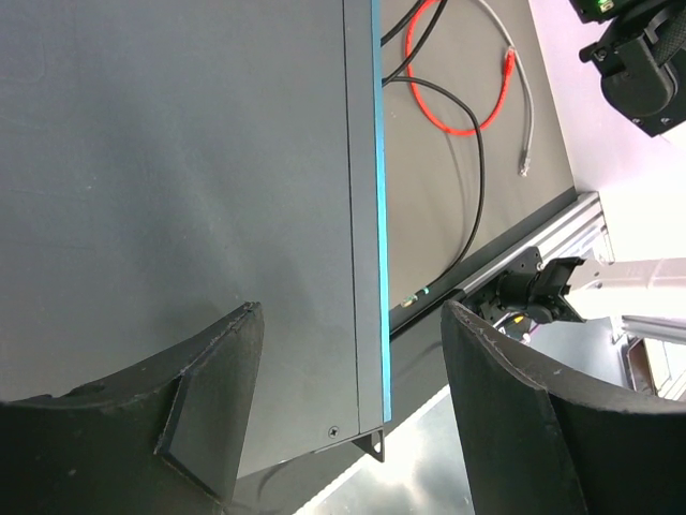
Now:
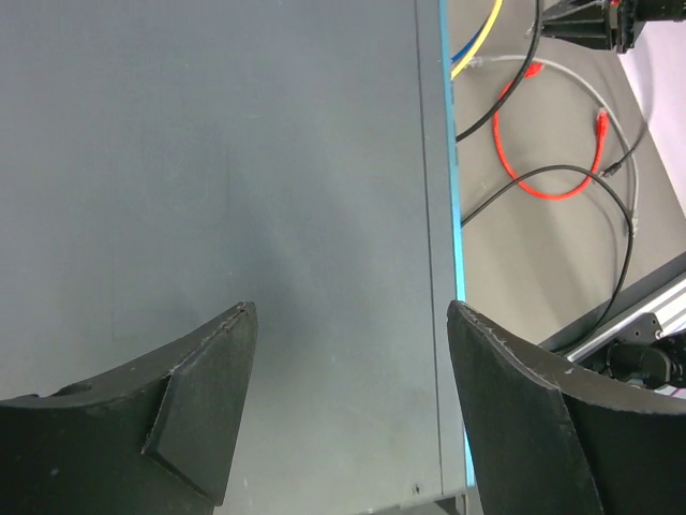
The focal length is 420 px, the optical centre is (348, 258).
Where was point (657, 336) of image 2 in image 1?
[538, 267]
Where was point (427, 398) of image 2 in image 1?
[344, 337]
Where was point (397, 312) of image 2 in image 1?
[313, 243]
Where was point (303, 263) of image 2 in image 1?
[198, 181]
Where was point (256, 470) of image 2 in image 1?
hidden
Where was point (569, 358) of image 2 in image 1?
[464, 290]
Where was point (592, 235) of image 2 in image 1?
[491, 173]
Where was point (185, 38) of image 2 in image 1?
out of view
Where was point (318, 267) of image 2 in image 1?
[218, 187]
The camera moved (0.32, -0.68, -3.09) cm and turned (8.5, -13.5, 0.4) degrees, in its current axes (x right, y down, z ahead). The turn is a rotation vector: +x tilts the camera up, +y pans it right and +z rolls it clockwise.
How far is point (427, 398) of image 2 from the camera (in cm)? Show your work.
Same point in image 1: (344, 337)
Lens distortion: small
With the camera's turn undone = (344, 337) rotated by (-8.5, 13.5, -0.4) degrees = (448, 407)
Parallax in x = 448 - 427 = 21 px
Pixels from centre = 448 - 348 = 100 px
Depth = (focal length * move right - pixels from centre * move ahead) / parallax = (420 * 0.32 - 100 * (-3.09)) / 21 = (134.4 - (-309)) / 21 = 443.4 / 21 = 21.1 cm
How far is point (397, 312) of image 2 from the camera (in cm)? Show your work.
Same point in image 1: (313, 243)
Lens distortion: small
With the camera's turn undone = (313, 243) rotated by (-8.5, 13.5, -0.4) degrees = (413, 306)
Parallax in x = 413 - 397 = 16 px
Pixels from centre = 413 - 348 = 65 px
Depth = (focal length * move right - pixels from centre * move ahead) / parallax = (420 * 0.32 - 65 * (-3.09)) / 16 = (134.4 - (-200.85)) / 16 = 335.25 / 16 = 21.0 cm
